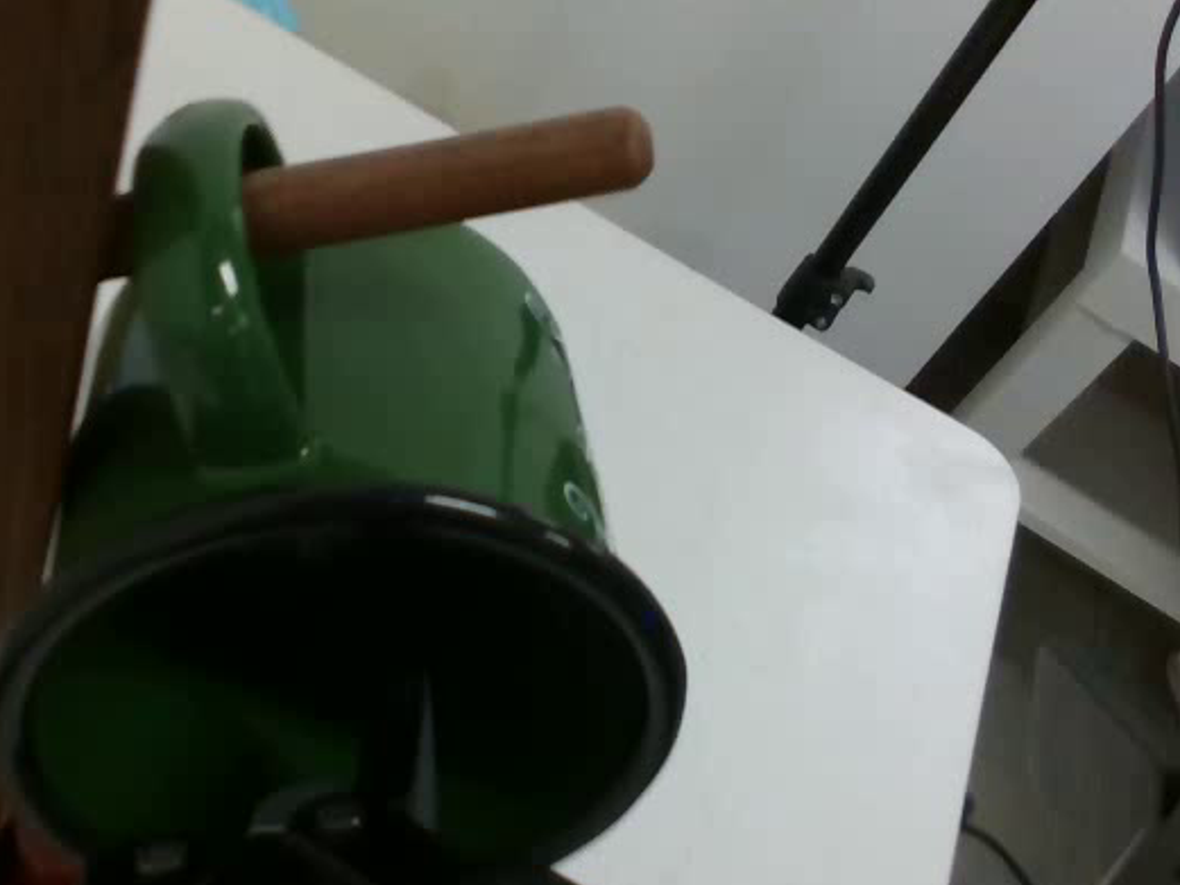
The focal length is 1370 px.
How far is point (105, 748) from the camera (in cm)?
19.5
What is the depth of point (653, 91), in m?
0.984
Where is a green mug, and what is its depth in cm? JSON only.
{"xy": [266, 483], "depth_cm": 15.7}
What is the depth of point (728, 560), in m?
0.525
